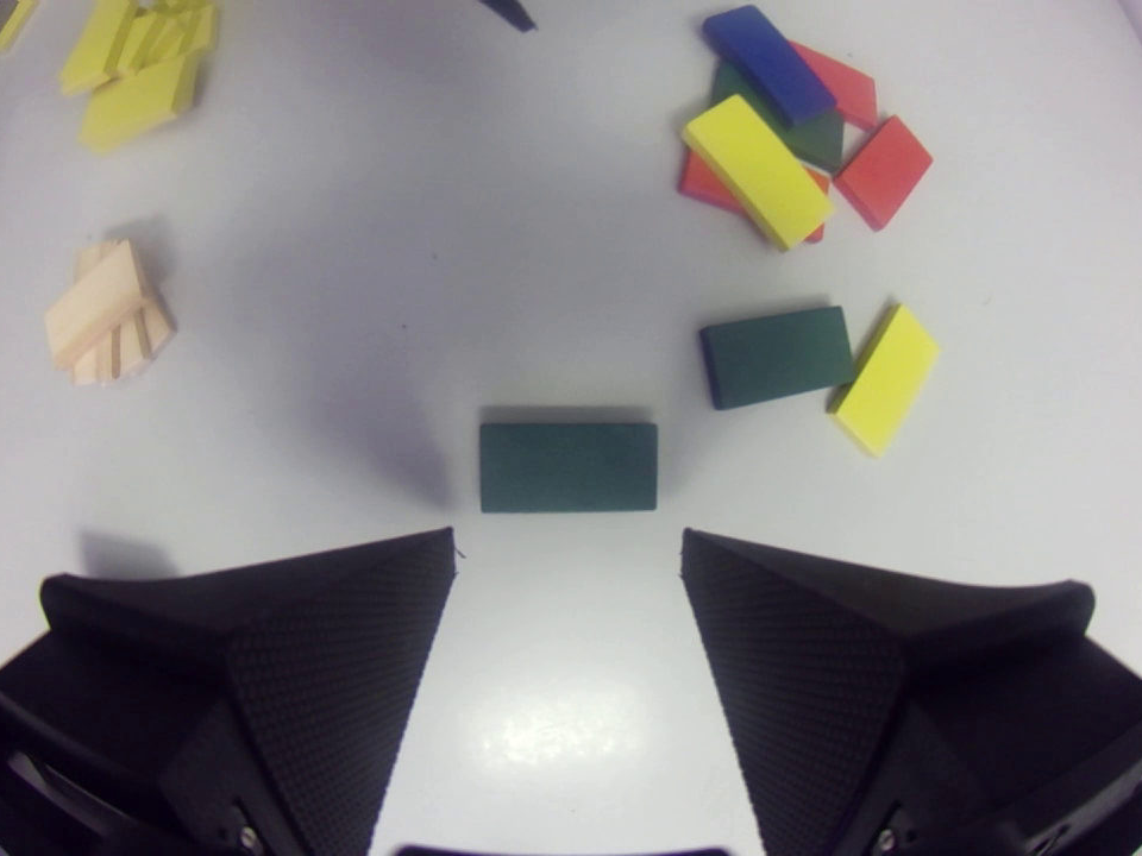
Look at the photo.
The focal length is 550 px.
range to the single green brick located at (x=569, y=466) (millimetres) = 126
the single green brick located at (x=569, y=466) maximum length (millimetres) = 42
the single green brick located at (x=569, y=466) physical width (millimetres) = 21
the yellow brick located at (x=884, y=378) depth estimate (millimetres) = 136
